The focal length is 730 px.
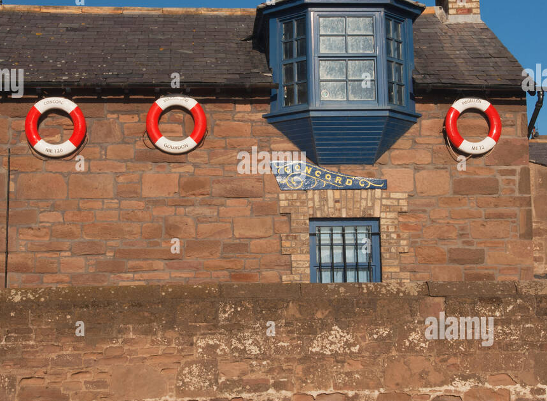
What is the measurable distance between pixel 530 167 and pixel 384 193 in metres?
3.13

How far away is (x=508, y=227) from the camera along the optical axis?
1222 centimetres

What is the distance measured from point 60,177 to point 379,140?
5218 millimetres

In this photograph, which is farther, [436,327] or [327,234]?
[327,234]

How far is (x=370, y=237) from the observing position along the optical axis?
12.1 metres

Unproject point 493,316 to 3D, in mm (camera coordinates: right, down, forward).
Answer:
(2388, 1261, 7963)

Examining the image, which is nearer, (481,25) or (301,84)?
(301,84)

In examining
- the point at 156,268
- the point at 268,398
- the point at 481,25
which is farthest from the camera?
the point at 481,25

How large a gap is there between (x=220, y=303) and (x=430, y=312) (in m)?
2.27

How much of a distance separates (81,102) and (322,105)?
3933 millimetres

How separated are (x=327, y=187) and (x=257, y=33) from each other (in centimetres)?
331

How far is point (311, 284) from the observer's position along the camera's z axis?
801 centimetres

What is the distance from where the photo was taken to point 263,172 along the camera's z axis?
12.0m

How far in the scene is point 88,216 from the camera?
11753 millimetres

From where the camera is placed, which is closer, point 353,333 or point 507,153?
point 353,333

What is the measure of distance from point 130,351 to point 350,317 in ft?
7.79

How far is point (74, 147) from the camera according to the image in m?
11.8

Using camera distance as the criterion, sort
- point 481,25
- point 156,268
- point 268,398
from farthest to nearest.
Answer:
point 481,25 > point 156,268 > point 268,398

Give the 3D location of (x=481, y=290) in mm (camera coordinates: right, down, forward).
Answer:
(2272, 981, 7992)

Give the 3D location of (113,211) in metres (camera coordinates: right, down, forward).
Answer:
(-2.58, 0.18, 11.78)

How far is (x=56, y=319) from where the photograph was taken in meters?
7.77

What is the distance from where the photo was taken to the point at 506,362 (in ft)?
26.1

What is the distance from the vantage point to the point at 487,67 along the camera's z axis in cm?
1280
